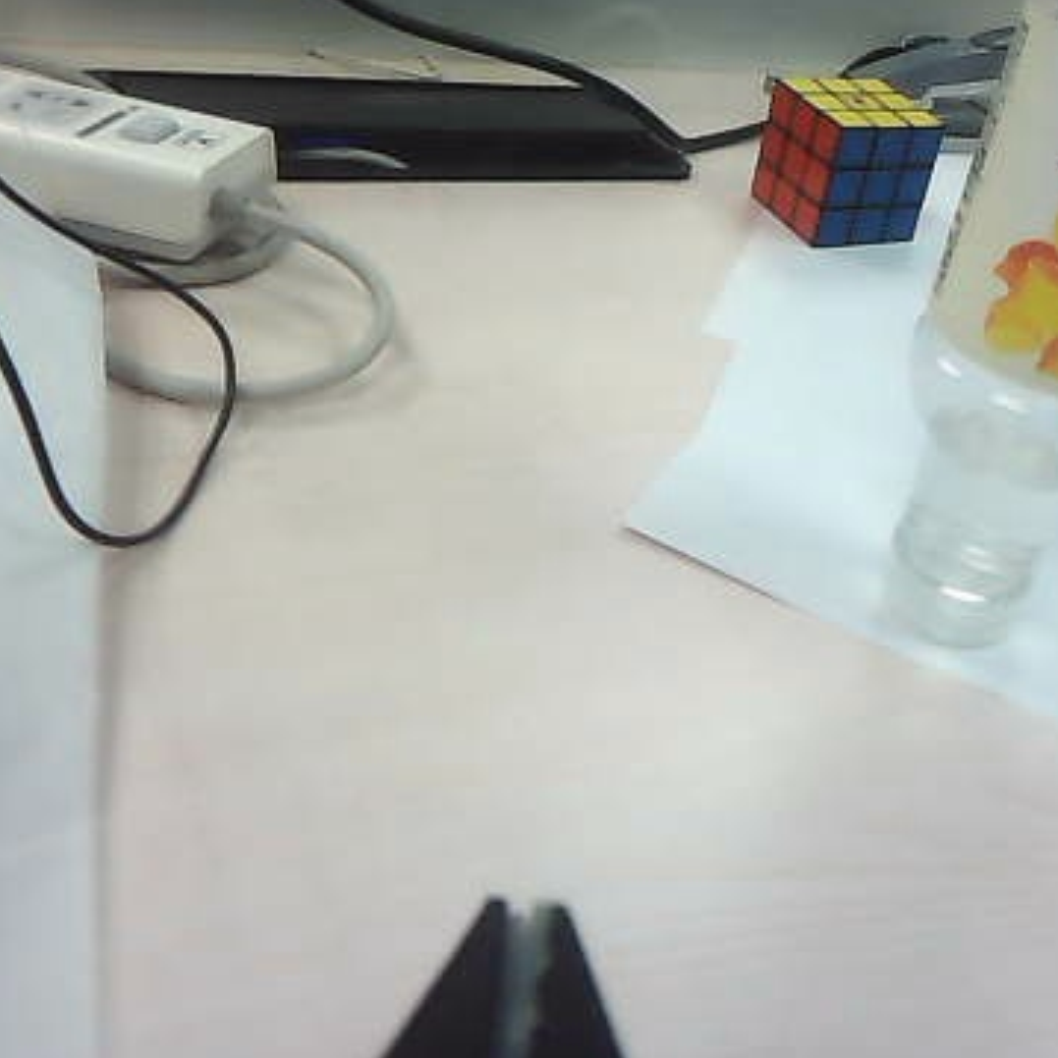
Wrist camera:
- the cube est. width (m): 0.076
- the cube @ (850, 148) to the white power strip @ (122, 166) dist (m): 0.292
